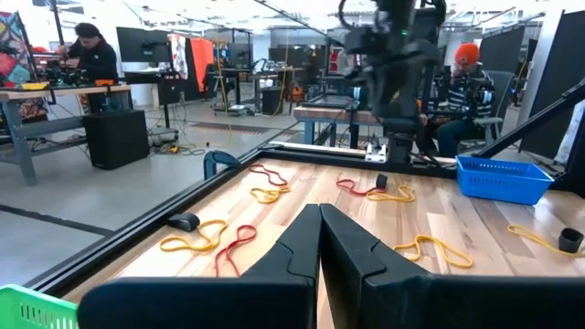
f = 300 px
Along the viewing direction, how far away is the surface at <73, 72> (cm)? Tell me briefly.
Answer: Roughly 290.7 cm.
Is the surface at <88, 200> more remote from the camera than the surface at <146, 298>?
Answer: yes
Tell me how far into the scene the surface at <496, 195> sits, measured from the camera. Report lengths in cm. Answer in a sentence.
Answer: I'd estimate 57.7 cm.
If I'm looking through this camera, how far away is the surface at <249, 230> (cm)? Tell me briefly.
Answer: About 46.3 cm from the camera.
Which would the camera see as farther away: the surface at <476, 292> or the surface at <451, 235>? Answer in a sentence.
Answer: The surface at <451, 235> is more distant.
